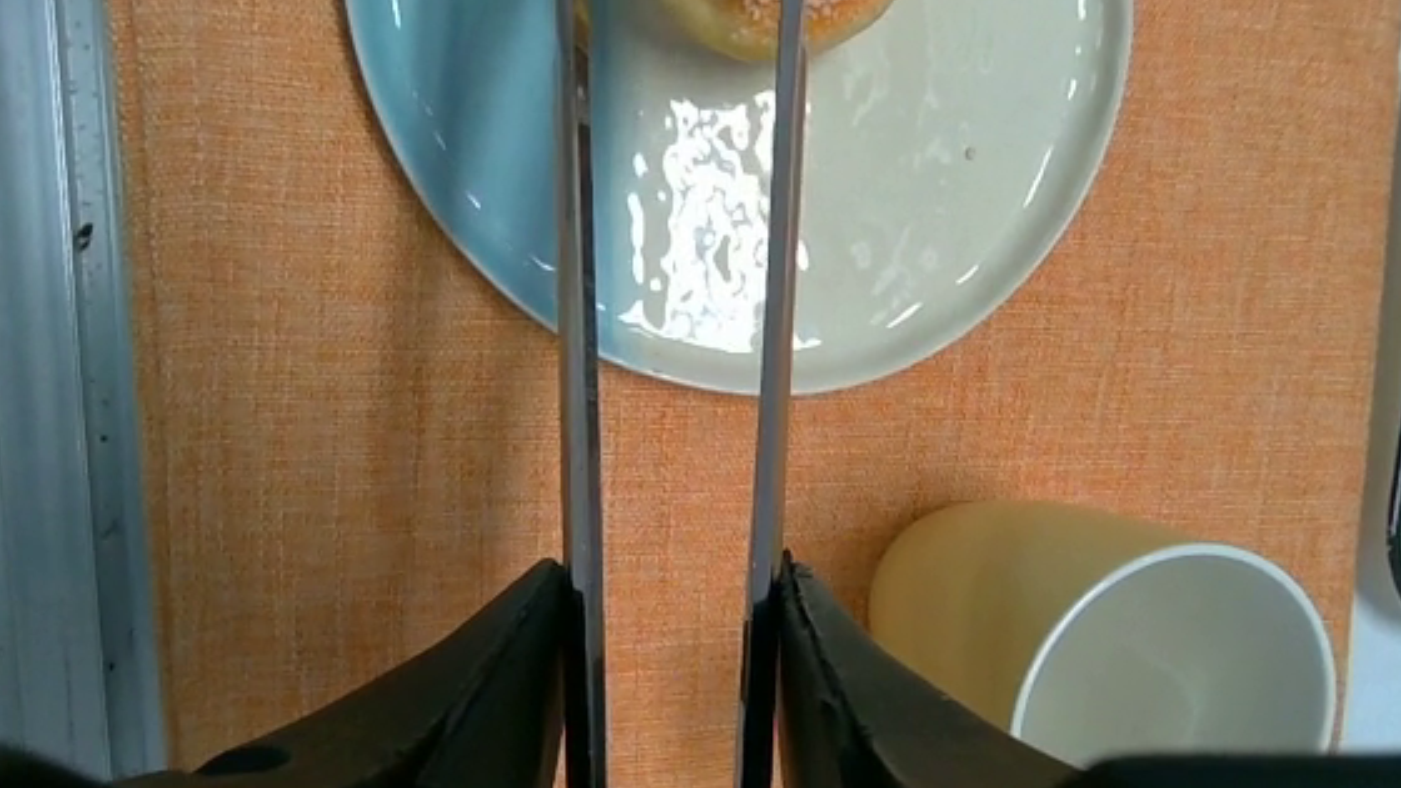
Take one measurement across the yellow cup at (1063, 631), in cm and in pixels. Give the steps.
True size: about 11.5 cm
Edges: (871, 583), (1335, 699)
Size in pixels = sqrt((1335 - 871)^2 + (699 - 583)^2) = 478 px
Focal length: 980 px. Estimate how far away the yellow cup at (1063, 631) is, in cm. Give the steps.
Depth = focal length * true size / size in pixels = 980 * 11.5 / 478 = 23.6 cm
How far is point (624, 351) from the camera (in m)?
0.259
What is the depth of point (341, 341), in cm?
24.8
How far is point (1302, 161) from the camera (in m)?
0.298
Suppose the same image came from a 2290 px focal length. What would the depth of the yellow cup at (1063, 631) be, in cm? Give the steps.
Depth = focal length * true size / size in pixels = 2290 * 11.5 / 478 = 55.1 cm
